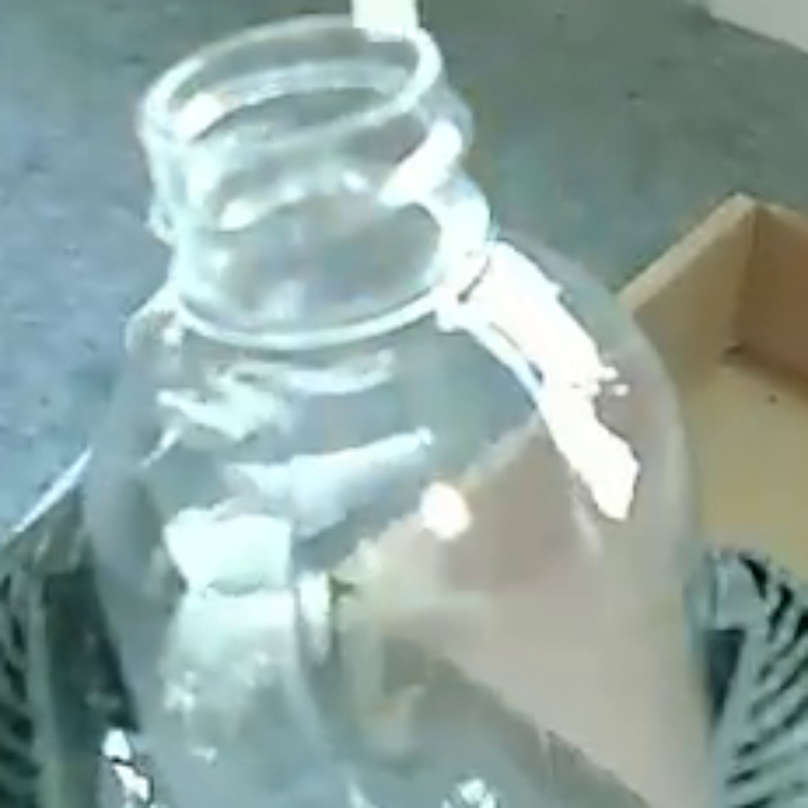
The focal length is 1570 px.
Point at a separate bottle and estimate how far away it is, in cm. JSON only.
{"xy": [397, 487], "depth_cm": 10.1}
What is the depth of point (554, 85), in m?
0.464
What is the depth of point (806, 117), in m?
0.467
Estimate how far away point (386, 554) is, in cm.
10.2
